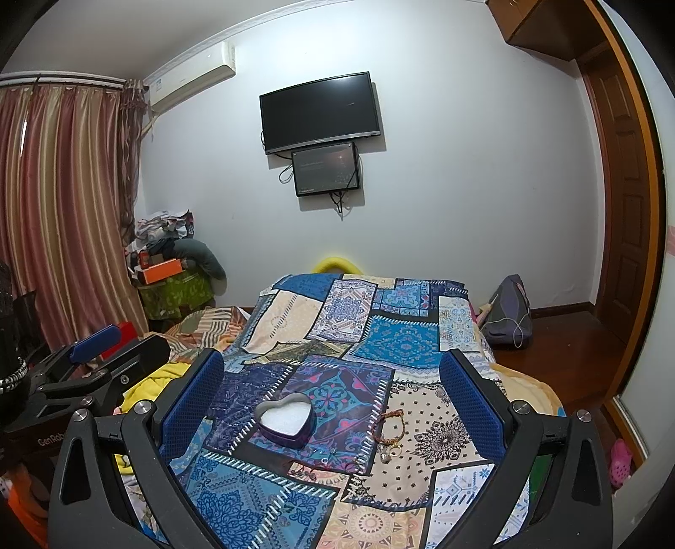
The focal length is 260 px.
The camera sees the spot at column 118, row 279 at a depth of 59 in.
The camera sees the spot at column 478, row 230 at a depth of 56 in.
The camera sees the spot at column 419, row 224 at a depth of 60 in.
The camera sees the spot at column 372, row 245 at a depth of 64 in.
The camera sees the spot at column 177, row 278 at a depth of 62 in.
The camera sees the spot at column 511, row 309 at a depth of 50 in.
